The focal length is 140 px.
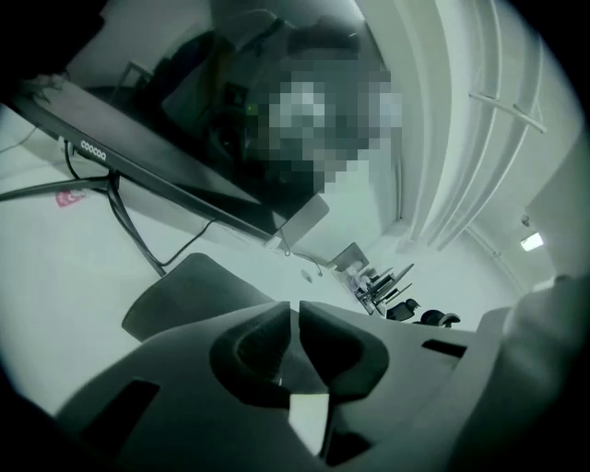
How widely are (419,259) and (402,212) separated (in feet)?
4.788

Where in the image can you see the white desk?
[56, 276]

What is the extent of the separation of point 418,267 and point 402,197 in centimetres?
183.0

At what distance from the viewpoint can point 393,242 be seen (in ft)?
6.042

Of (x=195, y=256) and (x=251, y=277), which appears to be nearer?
(x=195, y=256)

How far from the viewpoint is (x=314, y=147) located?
0.191 metres

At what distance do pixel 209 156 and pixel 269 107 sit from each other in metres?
0.093

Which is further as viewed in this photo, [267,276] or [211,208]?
[267,276]

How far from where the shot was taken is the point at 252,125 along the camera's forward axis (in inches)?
5.45

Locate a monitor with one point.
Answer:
[175, 179]

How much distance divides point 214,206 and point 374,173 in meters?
1.159

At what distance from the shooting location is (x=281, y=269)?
473 millimetres

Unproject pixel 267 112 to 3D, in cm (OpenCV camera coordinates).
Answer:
(-3.2, -14.4, 13.4)

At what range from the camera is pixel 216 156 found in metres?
0.146

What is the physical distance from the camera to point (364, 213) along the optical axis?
4.139ft

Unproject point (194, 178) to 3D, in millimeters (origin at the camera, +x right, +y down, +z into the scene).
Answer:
(-130, -72, 151)

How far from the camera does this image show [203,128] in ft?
0.386

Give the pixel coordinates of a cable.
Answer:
(129, 230)

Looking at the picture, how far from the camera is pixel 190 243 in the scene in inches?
9.95

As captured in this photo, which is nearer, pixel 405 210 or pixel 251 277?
pixel 251 277
